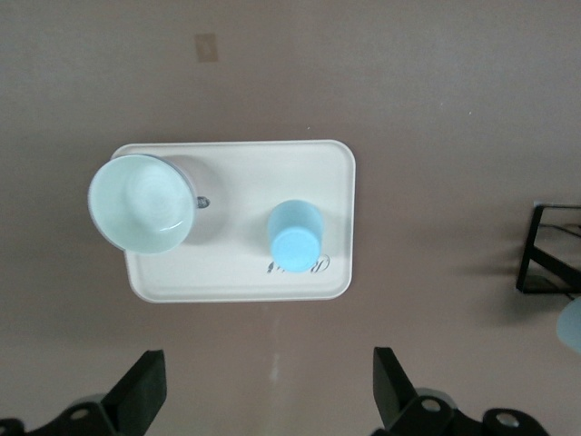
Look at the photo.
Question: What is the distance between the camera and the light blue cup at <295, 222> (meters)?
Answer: about 0.402 m

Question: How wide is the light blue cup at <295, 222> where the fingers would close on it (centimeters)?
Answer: about 6.0 cm

